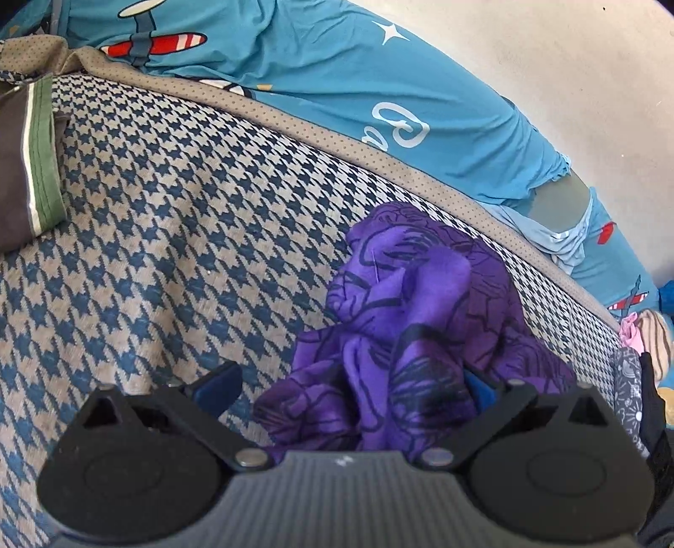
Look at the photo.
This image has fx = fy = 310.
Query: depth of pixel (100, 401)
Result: 70 millimeters
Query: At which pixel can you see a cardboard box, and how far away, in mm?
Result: no cardboard box in this image
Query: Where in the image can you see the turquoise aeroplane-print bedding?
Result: (337, 84)
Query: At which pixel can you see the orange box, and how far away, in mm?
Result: not in this picture
